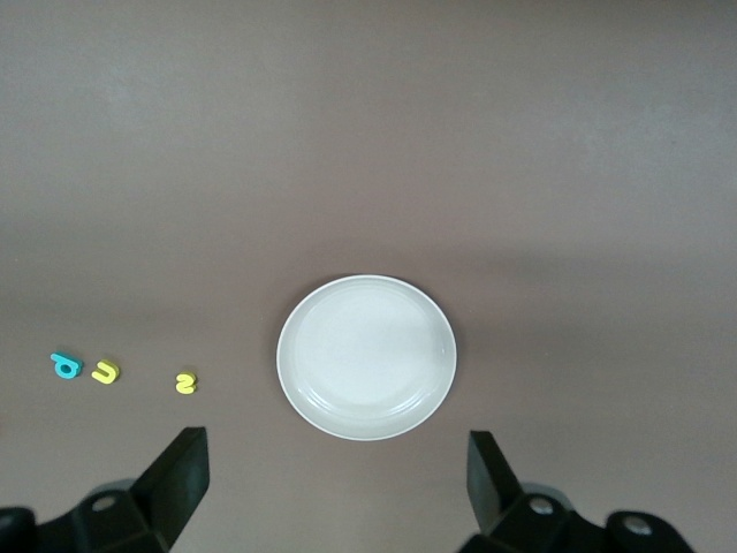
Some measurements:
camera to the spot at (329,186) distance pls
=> Roughly 18.4in from the viewpoint.
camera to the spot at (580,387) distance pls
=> Roughly 21.0in from the viewpoint.
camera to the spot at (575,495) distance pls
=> Roughly 22.5in from the viewpoint.
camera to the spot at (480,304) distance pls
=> Roughly 19.9in from the viewpoint.
